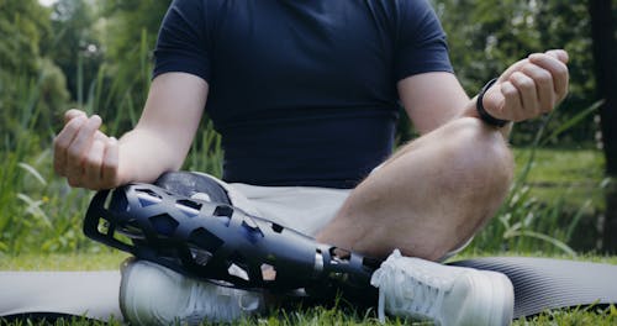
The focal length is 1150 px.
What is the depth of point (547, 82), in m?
1.637
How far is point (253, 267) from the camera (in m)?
1.695
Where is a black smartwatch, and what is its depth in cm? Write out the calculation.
Pixel: (484, 111)
Endpoints: (484, 85), (494, 126)
Apparent size = √((494 - 484)² + (126 - 85)²) = 42 px
Physical size ≈ 6.3 cm
Depth = focal length · physical size / apparent size = 1150 · 6.3 / 42 = 172.5 cm
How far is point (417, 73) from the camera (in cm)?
214.9
